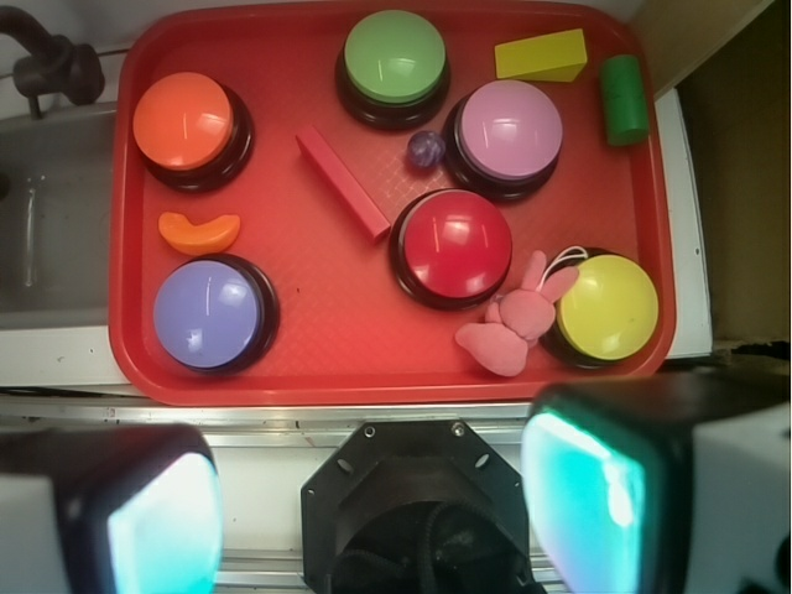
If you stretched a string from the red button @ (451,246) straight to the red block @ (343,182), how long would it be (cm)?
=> around 8.6 cm
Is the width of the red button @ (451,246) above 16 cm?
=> no
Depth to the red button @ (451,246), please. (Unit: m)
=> around 0.267 m
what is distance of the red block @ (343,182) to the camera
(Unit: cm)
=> around 28.0 cm
